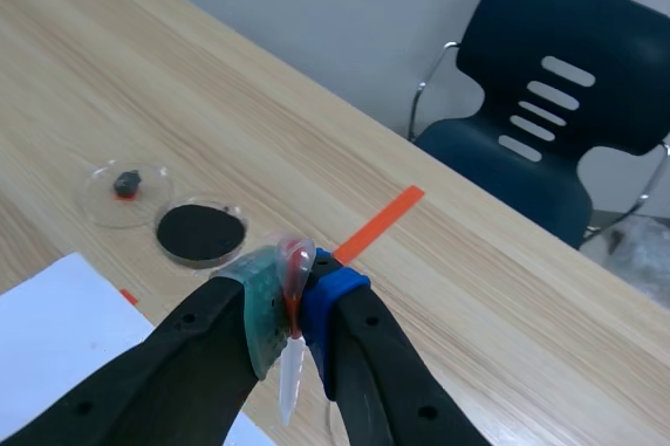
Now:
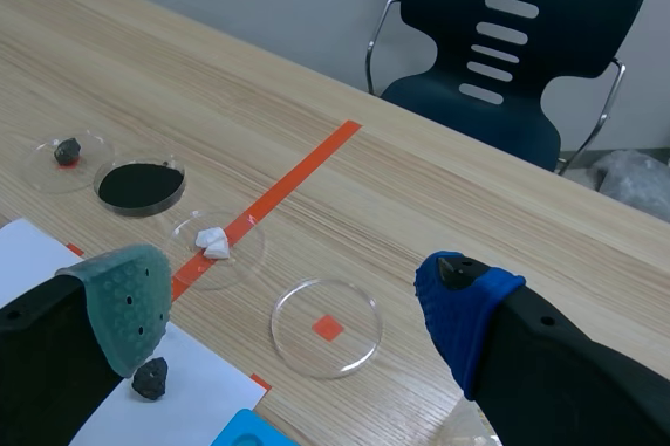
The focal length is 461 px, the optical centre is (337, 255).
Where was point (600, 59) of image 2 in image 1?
[647, 139]
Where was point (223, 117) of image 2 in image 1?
[286, 164]
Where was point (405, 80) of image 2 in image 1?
[447, 122]
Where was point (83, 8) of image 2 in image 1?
[149, 17]
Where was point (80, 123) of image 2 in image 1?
[139, 149]
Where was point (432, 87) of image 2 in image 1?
[473, 134]
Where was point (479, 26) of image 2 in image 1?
[531, 84]
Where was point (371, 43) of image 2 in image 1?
[422, 84]
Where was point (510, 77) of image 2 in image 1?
[552, 137]
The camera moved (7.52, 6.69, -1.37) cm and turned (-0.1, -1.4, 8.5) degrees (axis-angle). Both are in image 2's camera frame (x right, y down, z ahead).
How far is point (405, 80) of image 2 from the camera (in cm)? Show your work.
In image 1: (447, 122)
Lens distortion: small
Corrected for the turn = (447, 122) rotated by (0.1, 1.4, -8.5) degrees = (438, 105)
Disparity in x = 438 - 405 = 33 px
Pixels from centre = 438 - 337 = 101 px
Depth = (focal length * move right - pixels from centre * move ahead) / disparity = (461 * 7.52 - 101 * (-1.37)) / 33 = (3466.72 - (-138.37)) / 33 = 3605.09 / 33 = 109.2 cm
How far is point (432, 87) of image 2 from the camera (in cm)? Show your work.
In image 1: (473, 134)
Lens distortion: small
Corrected for the turn = (473, 134) rotated by (0.1, 1.4, -8.5) degrees = (466, 113)
Disparity in x = 466 - 432 = 34 px
Pixels from centre = 466 - 337 = 129 px
Depth = (focal length * move right - pixels from centre * move ahead) / disparity = (461 * 7.52 - 129 * (-1.37)) / 34 = (3466.72 - (-176.73)) / 34 = 3643.45 / 34 = 107.2 cm
